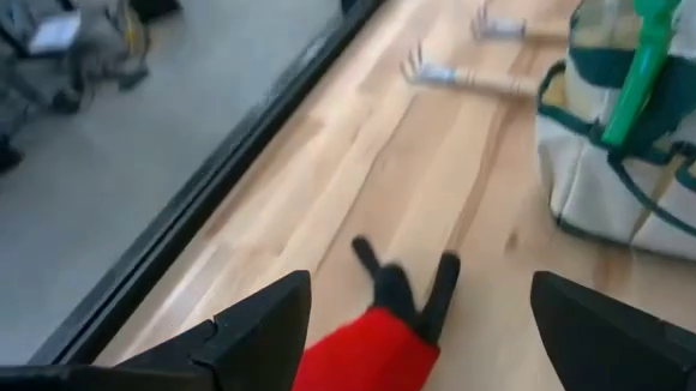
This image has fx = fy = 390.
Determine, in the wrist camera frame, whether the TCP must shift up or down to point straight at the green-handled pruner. Going by the hand-eye camera, the hand must shift toward the green-handled pruner up.
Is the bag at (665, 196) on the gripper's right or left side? Aligning the TCP with the bag requires a shift to the right.
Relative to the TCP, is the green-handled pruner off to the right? yes
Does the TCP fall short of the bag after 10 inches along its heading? no
